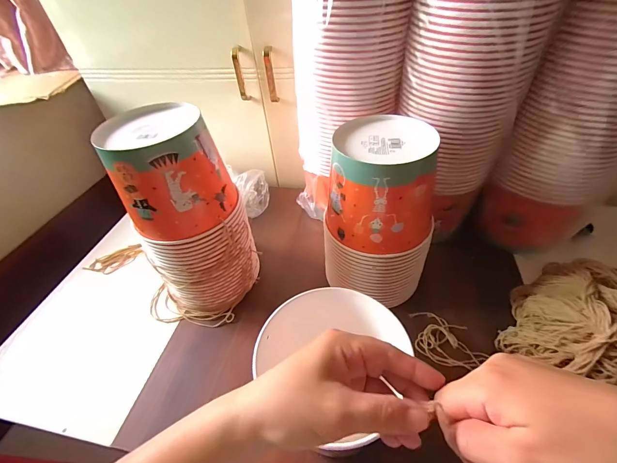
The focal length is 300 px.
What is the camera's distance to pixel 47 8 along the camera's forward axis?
0.740 metres

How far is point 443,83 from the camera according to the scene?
0.387 metres

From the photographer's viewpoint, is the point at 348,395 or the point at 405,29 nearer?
the point at 348,395

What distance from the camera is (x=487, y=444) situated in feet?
0.546

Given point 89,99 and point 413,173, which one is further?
point 89,99

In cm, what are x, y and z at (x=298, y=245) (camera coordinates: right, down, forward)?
(-2.1, 2.9, 62.5)

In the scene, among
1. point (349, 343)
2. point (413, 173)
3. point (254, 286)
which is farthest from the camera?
point (254, 286)

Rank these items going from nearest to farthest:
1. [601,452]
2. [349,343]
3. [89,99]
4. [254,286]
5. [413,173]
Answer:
[601,452]
[349,343]
[413,173]
[254,286]
[89,99]

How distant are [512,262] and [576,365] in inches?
8.77

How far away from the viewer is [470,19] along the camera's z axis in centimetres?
33.3

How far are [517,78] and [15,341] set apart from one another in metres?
0.840

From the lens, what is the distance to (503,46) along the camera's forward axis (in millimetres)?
339

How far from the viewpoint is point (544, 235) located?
500 millimetres

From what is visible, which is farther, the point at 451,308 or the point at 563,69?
the point at 451,308

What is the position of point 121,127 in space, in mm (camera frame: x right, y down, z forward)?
(-244, -135, 397)

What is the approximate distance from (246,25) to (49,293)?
0.644 metres

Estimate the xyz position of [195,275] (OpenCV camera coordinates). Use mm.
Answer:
(-173, 68, 468)

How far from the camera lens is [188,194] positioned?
392 millimetres

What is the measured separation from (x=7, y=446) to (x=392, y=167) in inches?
44.81

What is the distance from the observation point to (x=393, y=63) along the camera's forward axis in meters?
0.425

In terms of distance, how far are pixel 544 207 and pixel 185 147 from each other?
1.798 ft

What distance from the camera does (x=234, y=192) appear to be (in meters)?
0.473

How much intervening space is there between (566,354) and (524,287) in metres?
0.127
